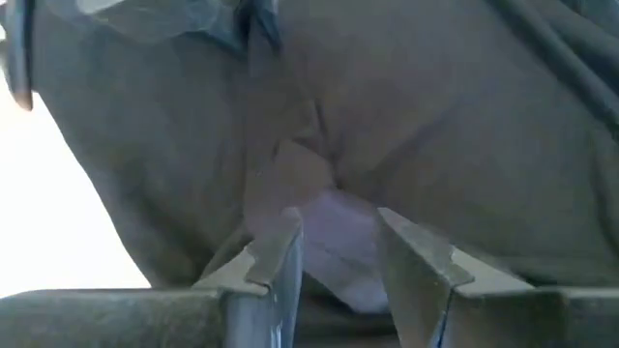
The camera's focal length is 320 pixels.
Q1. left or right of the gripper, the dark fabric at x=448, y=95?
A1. right

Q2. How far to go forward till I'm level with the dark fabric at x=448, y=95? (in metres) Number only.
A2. 0.153

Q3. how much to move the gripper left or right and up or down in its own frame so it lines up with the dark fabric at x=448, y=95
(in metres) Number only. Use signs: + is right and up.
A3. [0.097, 0.028]

